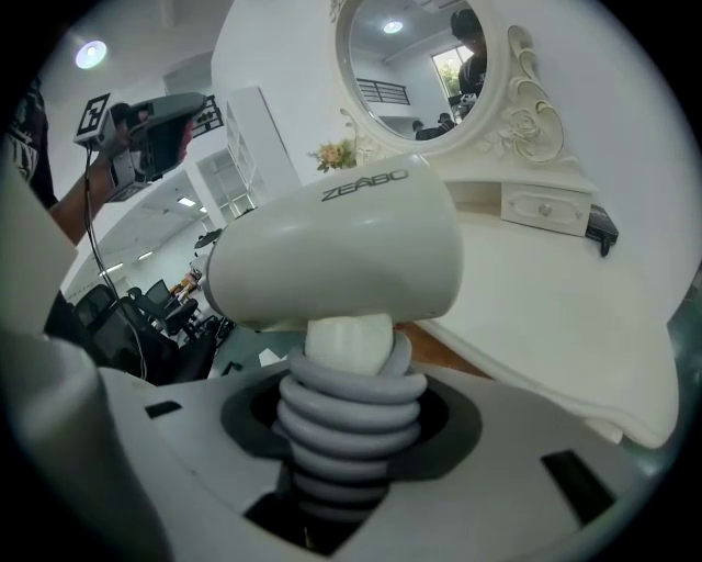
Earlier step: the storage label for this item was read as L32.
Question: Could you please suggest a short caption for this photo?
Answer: Gripper camera view at a white vanity

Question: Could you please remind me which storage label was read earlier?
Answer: L32

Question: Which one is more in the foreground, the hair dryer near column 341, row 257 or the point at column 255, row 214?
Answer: the hair dryer near column 341, row 257

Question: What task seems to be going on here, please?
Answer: Handling a hair dryer

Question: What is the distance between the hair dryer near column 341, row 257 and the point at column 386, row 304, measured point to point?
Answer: about 2.9 cm

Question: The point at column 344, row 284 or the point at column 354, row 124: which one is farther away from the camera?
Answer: the point at column 354, row 124

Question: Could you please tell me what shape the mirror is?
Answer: The mirror looks oval, with its top cut off by the edge of the view.

